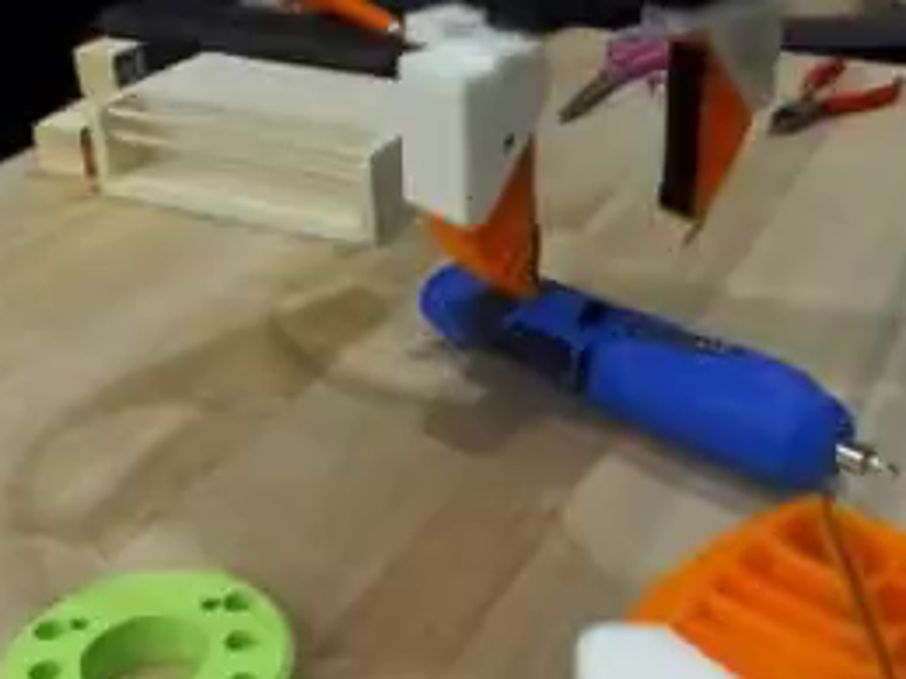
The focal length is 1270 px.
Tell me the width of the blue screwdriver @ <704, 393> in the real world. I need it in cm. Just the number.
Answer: 4.3
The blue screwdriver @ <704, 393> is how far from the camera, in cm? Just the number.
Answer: 47.9
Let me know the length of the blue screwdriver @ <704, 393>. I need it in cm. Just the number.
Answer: 21.2
